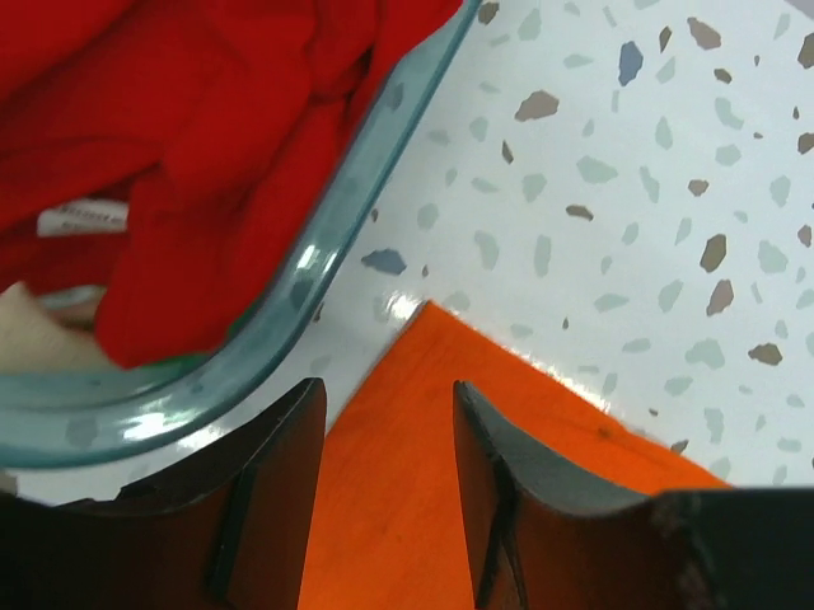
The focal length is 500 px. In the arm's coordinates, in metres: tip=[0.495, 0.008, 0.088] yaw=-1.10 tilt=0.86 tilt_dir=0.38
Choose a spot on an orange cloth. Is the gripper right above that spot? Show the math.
Orange cloth: pixel (386, 545)
Going straight down, the gripper lands at: (376, 365)
Offset right in the image ≈ 0.004 m
Offset up in the image ≈ -0.082 m
Image right, in the arm's axes = (cos(yaw), sin(yaw)) = (cos(-1.10), sin(-1.10)) = (0.454, -0.891)
Image up, in the arm's axes = (-sin(yaw), cos(yaw)) = (0.891, 0.454)
Move = offset right × image right + offset up × image up = 0.004 × (0.454, -0.891) + (-0.082) × (0.891, 0.454) = (-0.071, -0.041) m
Target = tip + move = (0.495, 0.008) + (-0.071, -0.041) = (0.424, -0.033) m
Distance to move = √((-0.071)² + (-0.041)²) = 0.082 m
Lined up (within 0.02 m)? 0.082 ≥ 0.02, so no
